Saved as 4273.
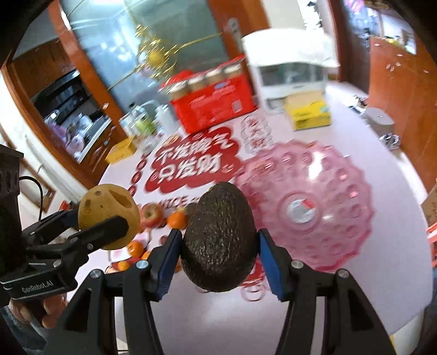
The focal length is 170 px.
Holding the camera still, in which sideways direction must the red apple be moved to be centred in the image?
right
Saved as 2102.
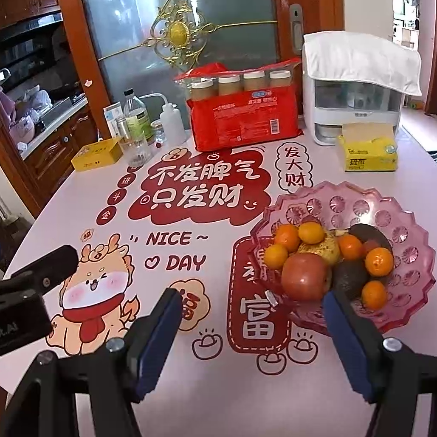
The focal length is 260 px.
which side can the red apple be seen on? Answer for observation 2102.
right
